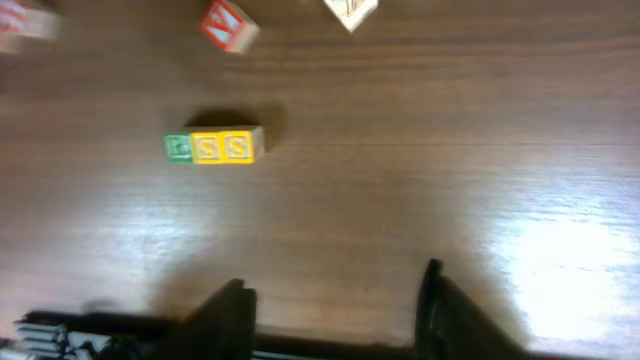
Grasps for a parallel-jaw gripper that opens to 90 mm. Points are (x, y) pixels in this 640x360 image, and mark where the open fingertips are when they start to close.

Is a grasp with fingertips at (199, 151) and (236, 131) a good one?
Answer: No

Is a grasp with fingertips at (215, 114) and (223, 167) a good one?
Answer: Yes

